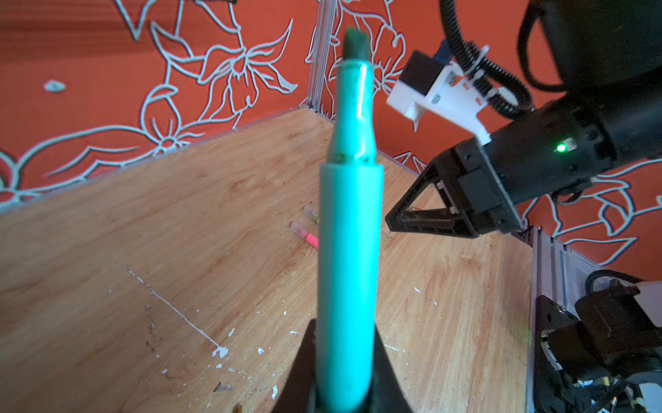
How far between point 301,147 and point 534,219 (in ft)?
2.019

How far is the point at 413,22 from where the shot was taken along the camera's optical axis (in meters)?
0.549

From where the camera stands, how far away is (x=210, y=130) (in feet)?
1.847

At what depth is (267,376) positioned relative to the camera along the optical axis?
27.3 cm

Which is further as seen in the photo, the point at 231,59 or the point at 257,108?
the point at 257,108

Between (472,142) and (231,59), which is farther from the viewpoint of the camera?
(231,59)

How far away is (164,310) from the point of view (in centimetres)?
29.5

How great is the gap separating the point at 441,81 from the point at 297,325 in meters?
0.315

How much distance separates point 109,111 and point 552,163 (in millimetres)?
594

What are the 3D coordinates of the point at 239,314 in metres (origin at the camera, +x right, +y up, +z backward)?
(-0.130, -0.145, -0.311)

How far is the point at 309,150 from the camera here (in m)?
0.595

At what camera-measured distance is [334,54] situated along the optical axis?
2.300 feet

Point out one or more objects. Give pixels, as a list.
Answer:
- teal pen [349,250]

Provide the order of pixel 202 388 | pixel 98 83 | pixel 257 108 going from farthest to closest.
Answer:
pixel 257 108, pixel 98 83, pixel 202 388

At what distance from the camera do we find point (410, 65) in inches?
7.81

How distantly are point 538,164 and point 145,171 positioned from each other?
0.567m

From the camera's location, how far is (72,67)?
1.111 ft

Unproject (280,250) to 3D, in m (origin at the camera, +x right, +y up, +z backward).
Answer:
(-0.094, -0.081, -0.386)
